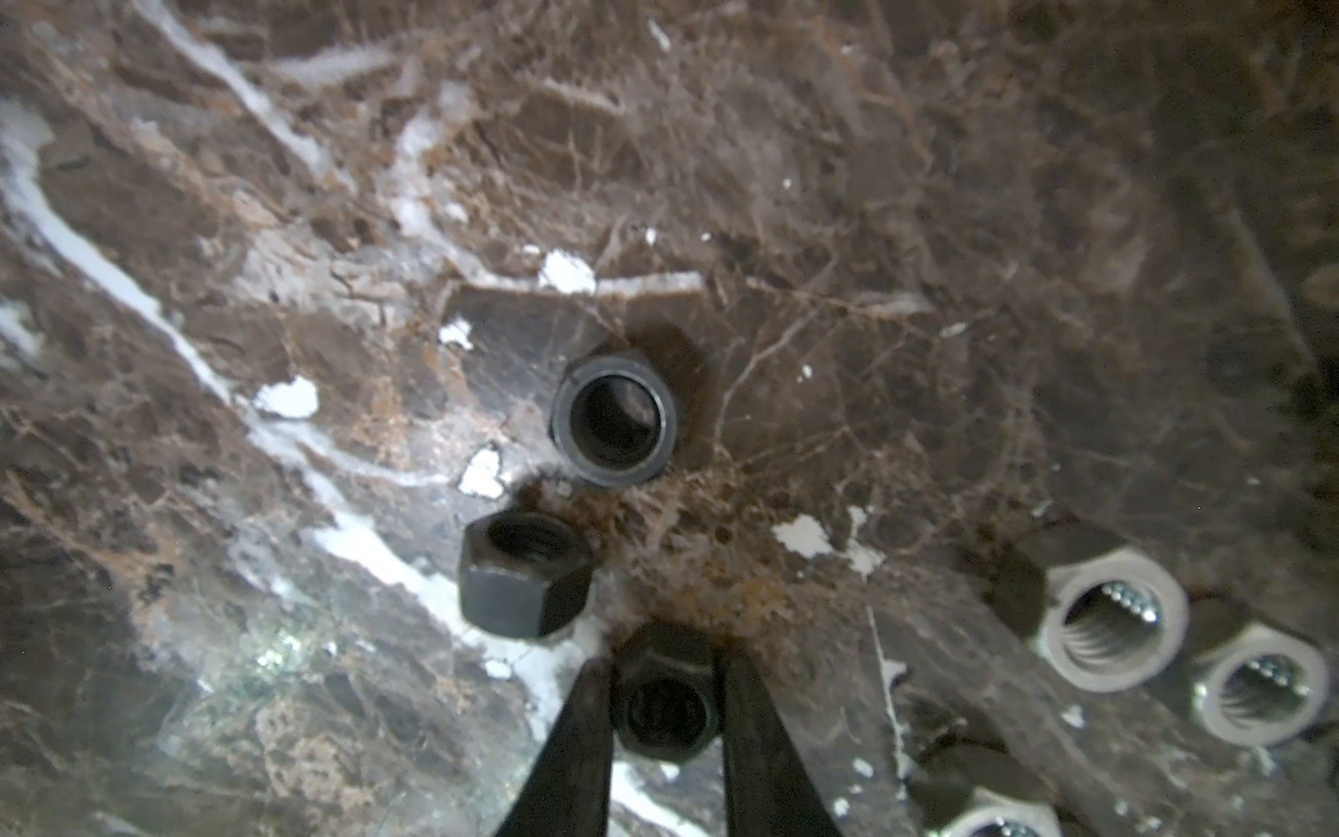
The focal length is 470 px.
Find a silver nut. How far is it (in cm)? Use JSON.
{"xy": [1113, 602], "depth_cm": 8.6}
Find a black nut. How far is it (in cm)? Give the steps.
Position in the image: (527, 562)
Endpoints: (460, 566), (589, 583)
Size in the image = √((589 - 460)² + (583 - 566)²) = 130 px
Physical size ≈ 2.1 cm
Distance from the camera = focal length × physical size / size in the image = 470 × 2.1 / 130 = 7.6 cm
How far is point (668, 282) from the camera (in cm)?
8.3
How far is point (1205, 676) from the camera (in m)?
0.08
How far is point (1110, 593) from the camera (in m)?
0.09
